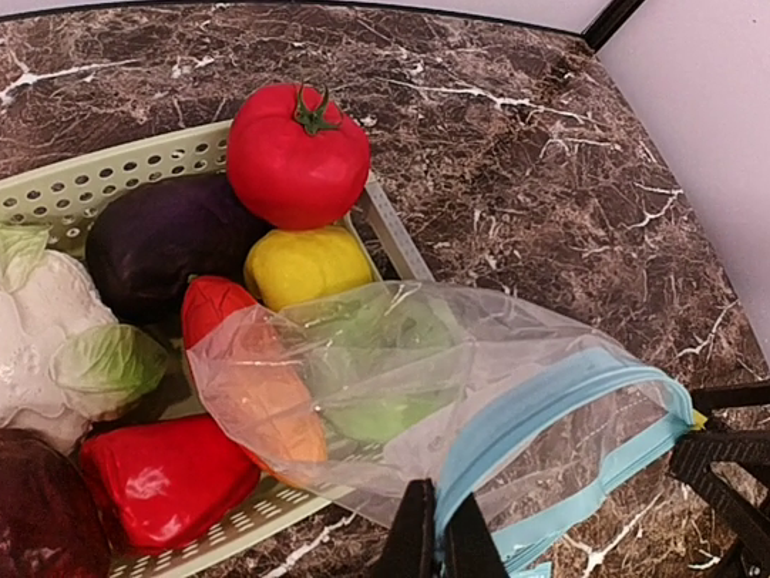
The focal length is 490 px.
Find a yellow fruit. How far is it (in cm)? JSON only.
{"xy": [309, 265], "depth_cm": 25.5}
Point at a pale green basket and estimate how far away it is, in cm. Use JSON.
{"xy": [114, 172], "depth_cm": 23.3}
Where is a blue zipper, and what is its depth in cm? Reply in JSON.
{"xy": [554, 409], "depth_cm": 9.0}
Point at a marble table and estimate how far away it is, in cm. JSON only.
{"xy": [554, 180], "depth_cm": 50.3}
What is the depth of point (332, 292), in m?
0.258
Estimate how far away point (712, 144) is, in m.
0.650
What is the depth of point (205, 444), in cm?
20.3
